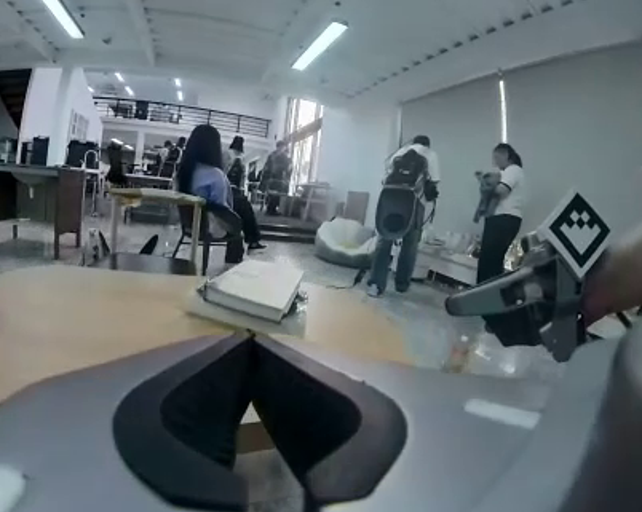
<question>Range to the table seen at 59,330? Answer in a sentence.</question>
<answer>Measured from the camera, the table seen at 59,330 is 26 cm away.</answer>
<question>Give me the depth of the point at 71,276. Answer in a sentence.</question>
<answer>The point at 71,276 lies at roughly 42 cm from the camera.</answer>
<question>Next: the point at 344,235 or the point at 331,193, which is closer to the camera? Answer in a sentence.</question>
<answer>The nearer to the camera, of the point at 344,235 and the point at 331,193, is the point at 344,235.</answer>
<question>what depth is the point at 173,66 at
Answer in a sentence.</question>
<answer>The point at 173,66 lies at roughly 269 cm from the camera.</answer>
